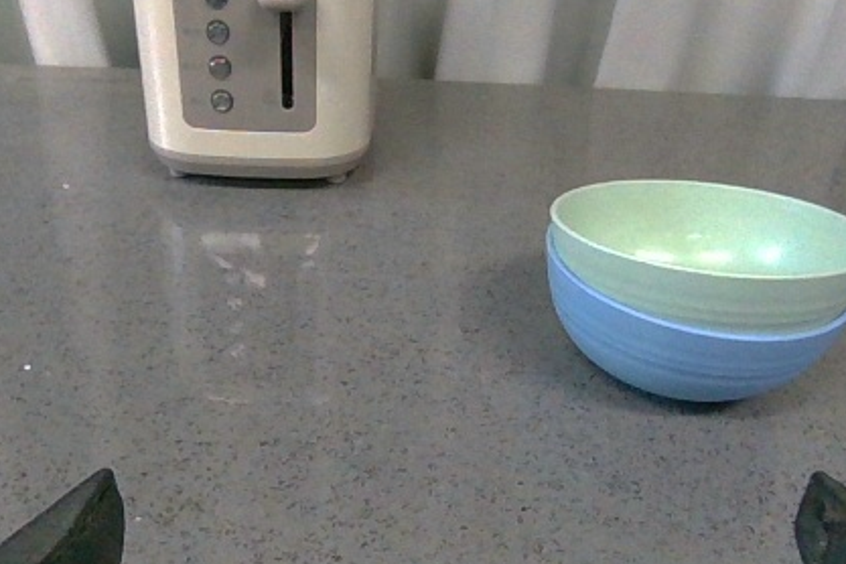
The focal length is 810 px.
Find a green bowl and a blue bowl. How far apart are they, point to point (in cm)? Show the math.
Green bowl: at (767, 256), depth ~ 39.1 cm
Blue bowl: at (664, 358), depth ~ 32.2 cm
Offset in the image plane ~ 8.9 cm
Depth offset = 39.1 - 32.2 = 6.9 cm
Straight-line distance = sqrt(offset in the image plane**2 + depth offset**2) = sqrt(8.9**2 + 6.9**2) = 11.3 cm
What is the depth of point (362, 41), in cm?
50.4
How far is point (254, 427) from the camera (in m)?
0.34
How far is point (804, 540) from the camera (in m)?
0.10
